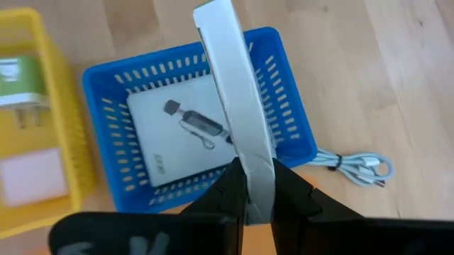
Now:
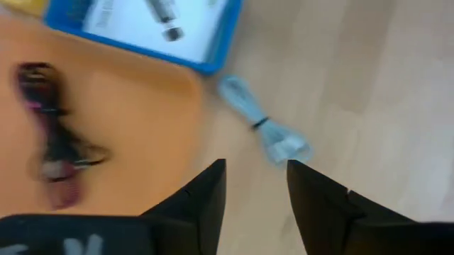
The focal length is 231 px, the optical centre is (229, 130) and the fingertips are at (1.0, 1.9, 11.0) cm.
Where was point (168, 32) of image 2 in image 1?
[227, 140]
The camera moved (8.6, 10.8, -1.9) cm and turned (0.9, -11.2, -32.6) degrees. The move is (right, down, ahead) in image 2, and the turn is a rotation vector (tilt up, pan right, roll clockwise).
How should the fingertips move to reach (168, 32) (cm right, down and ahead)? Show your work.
In image 1: (227, 140)
Lens distortion: small
Without the rotation = (227, 140) rotated by (-0.9, 11.2, 32.6) degrees = (264, 154)
Shift in y = 154 - 32 = 122 px
Pixels from centre = 154 - 130 = 24 px
Depth = (focal length * move down - pixels from centre * move ahead) / shift = (231 * 10.8 - 24 * (-1.9)) / 122 = (2494.8 - (-45.6)) / 122 = 2540.4 / 122 = 20.8 cm
Right of the camera = (x - centre x) * depth / focal length = (168 - 229) * 20.8 / 231 = -5.5 cm
Down from the camera = (y - centre y) * depth / focal length = (32 - 130) * 20.8 / 231 = -8.8 cm
From the fingertips = (right, down, depth) - fingertips = (-5.5, -8.8, 20.8) - (1.0, 1.9, 11.0) = (-6.5, -10.7, 9.8) cm
Between the fingers? no
